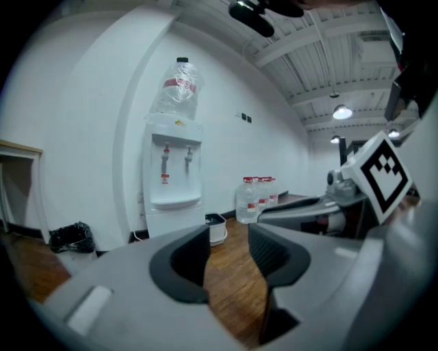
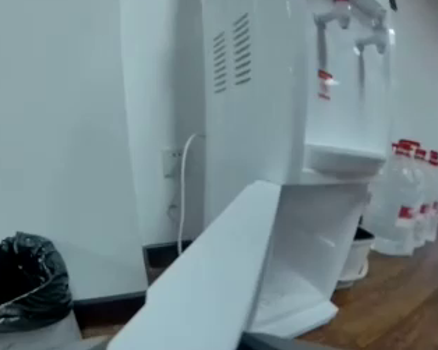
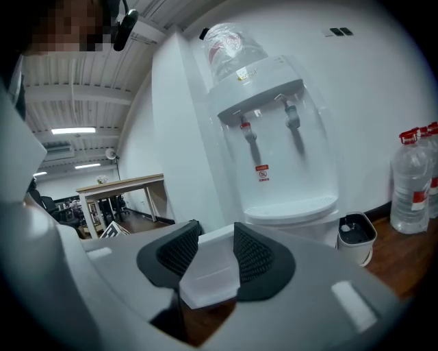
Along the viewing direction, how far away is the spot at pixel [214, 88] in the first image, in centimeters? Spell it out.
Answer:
One hundred four centimetres
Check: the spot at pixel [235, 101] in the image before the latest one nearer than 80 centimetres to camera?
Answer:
Yes
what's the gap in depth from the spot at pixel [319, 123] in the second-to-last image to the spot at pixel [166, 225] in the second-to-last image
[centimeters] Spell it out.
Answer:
Thirty-four centimetres
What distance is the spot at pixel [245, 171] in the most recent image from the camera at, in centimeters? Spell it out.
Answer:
Twenty-seven centimetres
